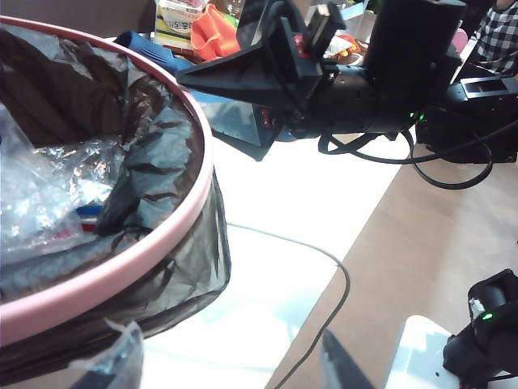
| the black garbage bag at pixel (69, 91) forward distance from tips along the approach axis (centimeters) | 18 |
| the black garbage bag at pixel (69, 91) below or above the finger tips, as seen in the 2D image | above |
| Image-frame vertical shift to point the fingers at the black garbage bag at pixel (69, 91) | up |
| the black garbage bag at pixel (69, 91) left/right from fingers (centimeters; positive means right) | -12 |
